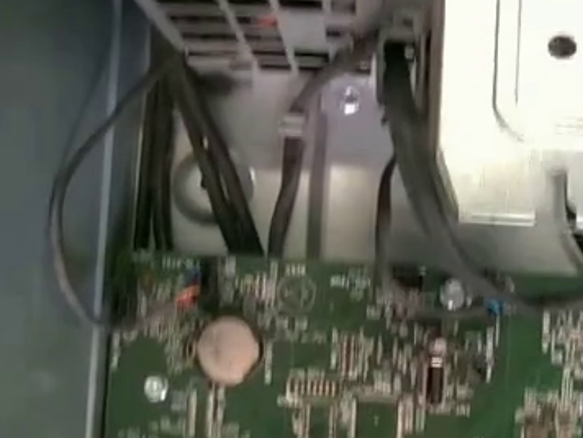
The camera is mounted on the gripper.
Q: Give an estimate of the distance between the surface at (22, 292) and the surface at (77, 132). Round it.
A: Around 2 in
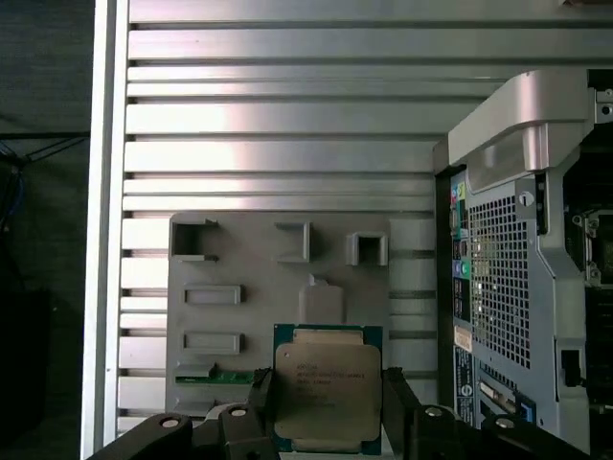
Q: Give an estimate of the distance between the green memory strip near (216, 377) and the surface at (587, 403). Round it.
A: Around 11 in
